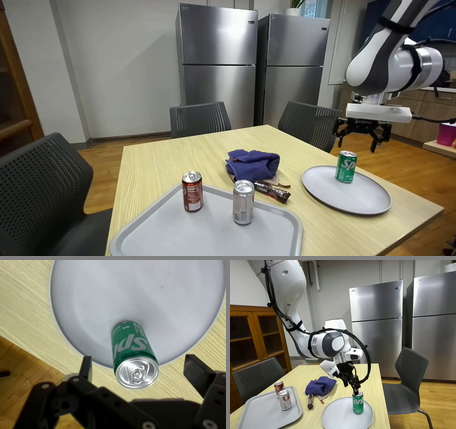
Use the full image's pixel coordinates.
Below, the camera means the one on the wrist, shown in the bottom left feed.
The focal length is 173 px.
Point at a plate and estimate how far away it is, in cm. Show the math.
Pixel: (94, 286)
Endpoints: (53, 314), (217, 314)
Apparent span = 217 - 53 = 164 px
Physical span: about 26.2 cm
Depth = focal length * physical span / apparent span = 173 * 26.2 / 164 = 27.6 cm
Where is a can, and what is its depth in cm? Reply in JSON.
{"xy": [131, 342], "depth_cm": 22.4}
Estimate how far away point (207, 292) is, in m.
0.27
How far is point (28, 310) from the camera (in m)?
0.28
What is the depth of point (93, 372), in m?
0.34
